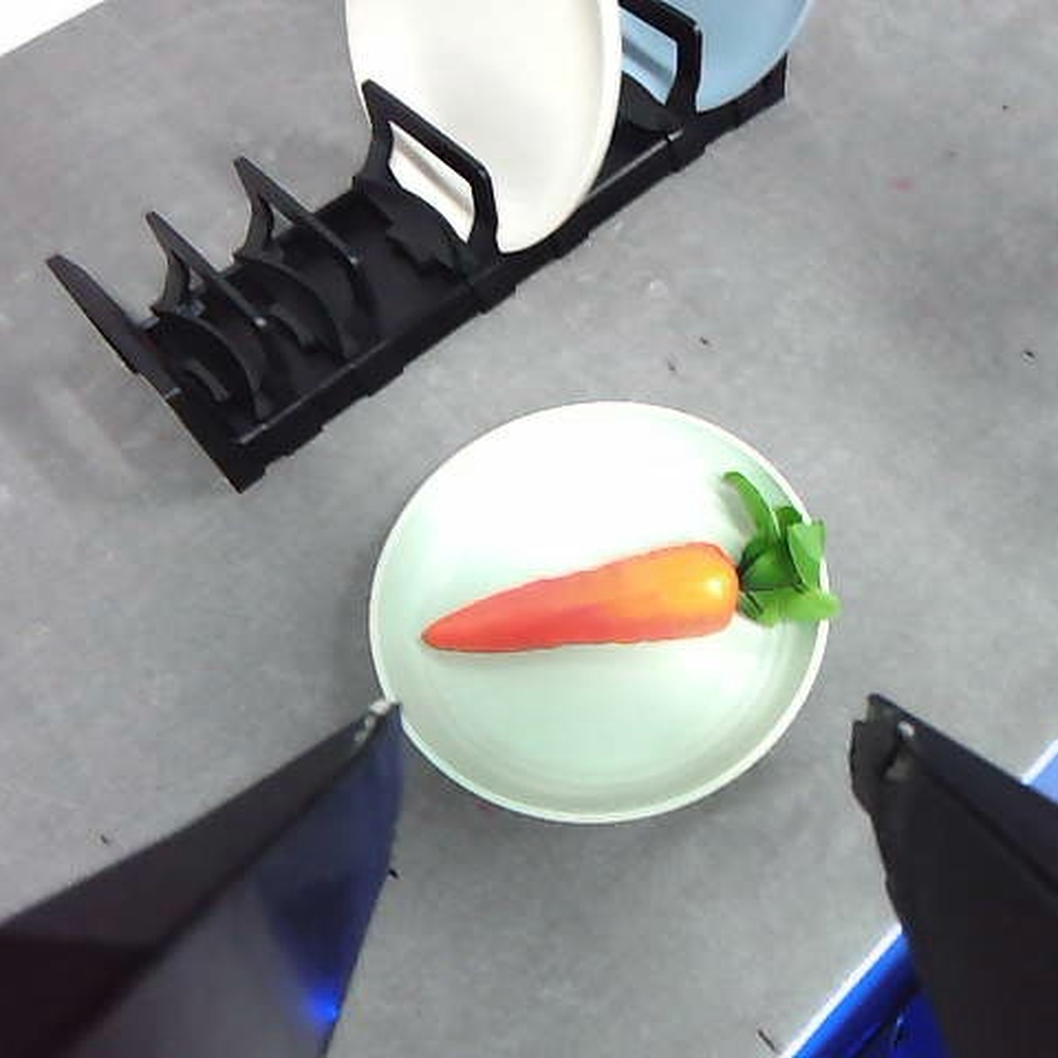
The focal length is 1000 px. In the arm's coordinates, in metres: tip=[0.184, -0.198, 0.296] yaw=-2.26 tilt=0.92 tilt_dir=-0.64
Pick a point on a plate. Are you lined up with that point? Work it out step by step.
Plate: at (571, 748)
Where the gripper would land if it went straight down: (687, 1015)
Gap right in the image ≈ -0.045 m
Gap up in the image ≈ 0.102 m
Image right, in the arm's axes = (cos(yaw), sin(yaw)) = (cos(-2.26), sin(-2.26)) = (-0.636, -0.772)
Image up, in the arm's axes = (-sin(yaw), cos(yaw)) = (0.772, -0.636)
Move = gap right * image right + gap up * image up = -0.045 * (-0.636, -0.772) + 0.102 * (0.772, -0.636) = (0.107, -0.030) m
Target = tip + move = (0.184, -0.198) + (0.107, -0.030) = (0.291, -0.228) m
Distance to move = sqrt(0.107^2 + (-0.030)^2) = 0.111 m
Lined up (within 0.02 m)? 0.111 >= 0.02, so no
